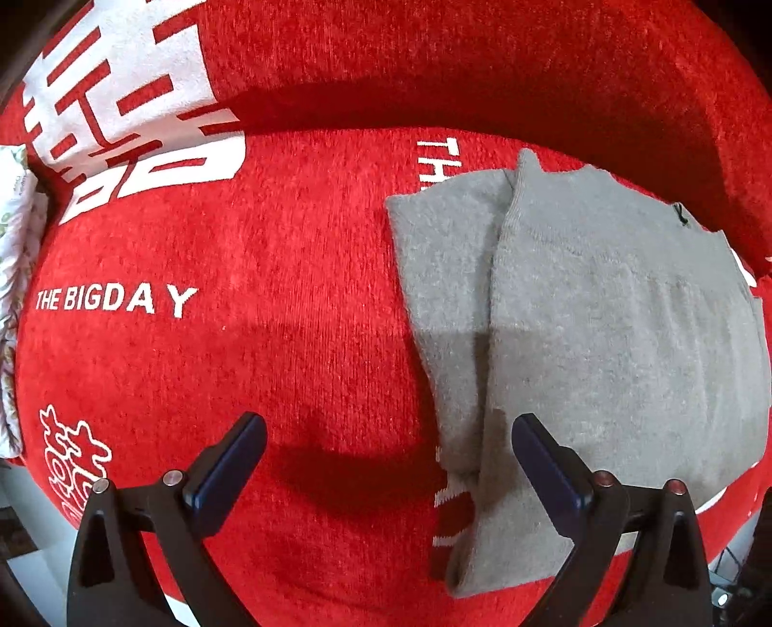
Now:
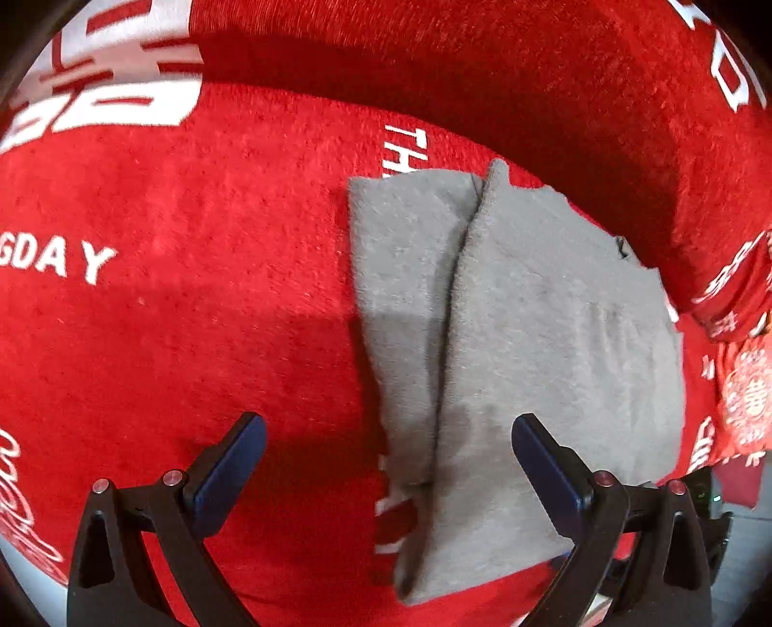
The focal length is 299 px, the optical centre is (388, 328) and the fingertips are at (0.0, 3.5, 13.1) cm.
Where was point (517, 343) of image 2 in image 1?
[567, 328]
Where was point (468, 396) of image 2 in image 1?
[514, 385]
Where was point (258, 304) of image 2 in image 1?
[321, 319]
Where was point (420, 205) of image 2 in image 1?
[454, 210]
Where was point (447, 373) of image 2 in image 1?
[490, 364]
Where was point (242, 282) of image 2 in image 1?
[306, 302]
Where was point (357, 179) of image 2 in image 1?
[391, 198]
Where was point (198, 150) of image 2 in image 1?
[255, 197]
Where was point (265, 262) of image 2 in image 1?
[324, 283]
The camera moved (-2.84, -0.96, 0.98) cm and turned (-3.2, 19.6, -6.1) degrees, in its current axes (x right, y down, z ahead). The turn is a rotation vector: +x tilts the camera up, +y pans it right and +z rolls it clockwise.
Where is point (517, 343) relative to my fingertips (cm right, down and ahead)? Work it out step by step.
Same point in image 1: (567, 328)
Lens distortion: too large to triangulate
Depth: about 16.5 cm
Right of the camera: about 7.6 cm
Down from the camera: about 0.9 cm
From the fingertips = (right, down, depth) - fingertips = (7.6, 0.9, 16.5) - (0.0, 3.5, 13.1) = (7.6, -2.6, 3.4) cm
Between the fingers? no
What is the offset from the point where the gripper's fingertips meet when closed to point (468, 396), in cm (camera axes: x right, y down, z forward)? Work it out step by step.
Same point in image 1: (514, 385)
Lens distortion: too large to triangulate
Depth: about 14.1 cm
Right of the camera: about 4.0 cm
Down from the camera: about 3.3 cm
From the fingertips = (right, down, depth) - fingertips = (4.0, 3.3, 14.1) - (0.0, 3.5, 13.1) = (4.0, -0.2, 1.0) cm
Between the fingers? maybe
